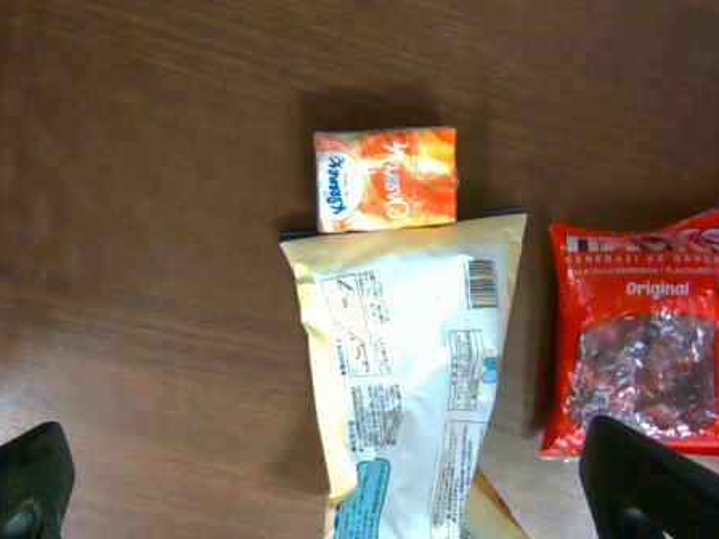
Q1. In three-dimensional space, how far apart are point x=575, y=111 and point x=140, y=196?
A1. 254 millimetres

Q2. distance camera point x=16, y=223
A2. 293 millimetres

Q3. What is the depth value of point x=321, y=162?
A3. 267 millimetres

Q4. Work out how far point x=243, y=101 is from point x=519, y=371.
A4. 230 millimetres

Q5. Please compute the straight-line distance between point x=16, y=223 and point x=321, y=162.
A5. 185 millimetres

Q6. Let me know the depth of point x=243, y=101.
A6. 289 millimetres

